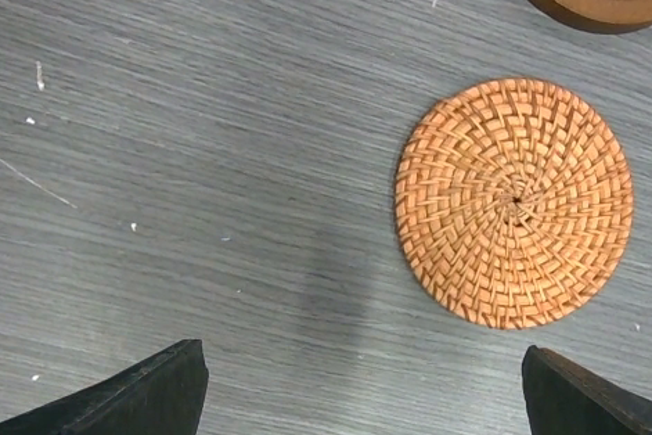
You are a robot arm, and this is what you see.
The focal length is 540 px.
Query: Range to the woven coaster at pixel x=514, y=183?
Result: about 23.1 cm
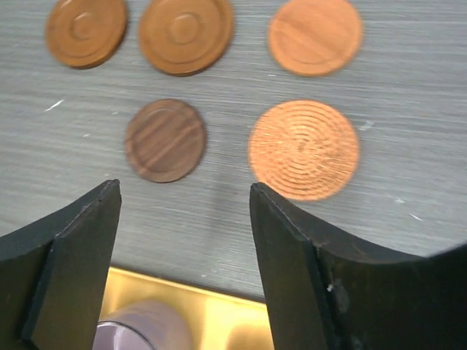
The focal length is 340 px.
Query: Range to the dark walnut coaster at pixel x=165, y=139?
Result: about 35.3 cm
